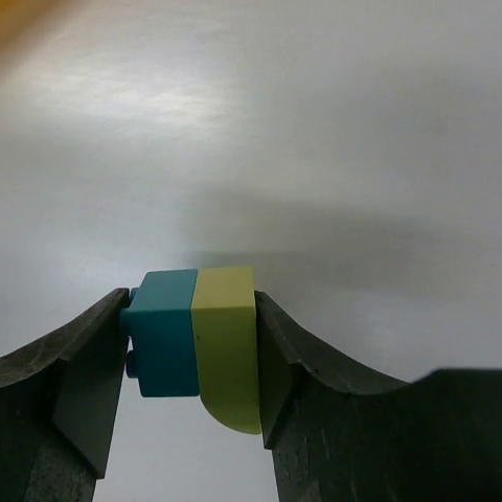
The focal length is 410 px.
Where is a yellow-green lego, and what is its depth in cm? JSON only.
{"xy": [223, 300], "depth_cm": 12.3}
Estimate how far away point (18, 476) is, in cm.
6.7
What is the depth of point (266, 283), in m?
0.185
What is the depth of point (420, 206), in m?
0.165
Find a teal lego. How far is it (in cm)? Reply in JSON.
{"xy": [156, 321], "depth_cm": 12.2}
